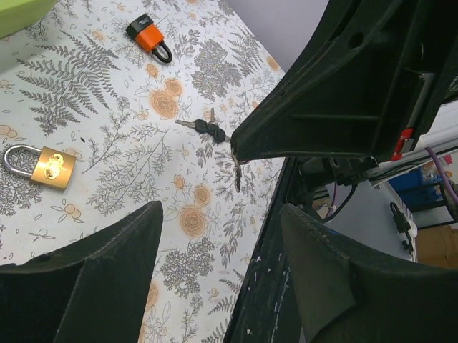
**Question:** hmm, the brass padlock @ (54, 167)... left of my hand or right?
**Answer:** left

**Question:** sideways move needed to align with the orange-and-black padlock @ (142, 30)? Round it.
**Answer:** left by 12 centimetres

**Question:** How far should the end effector advance along its axis to be level with the brass padlock @ (54, 167)? Round it.
**Answer:** approx. 9 centimetres

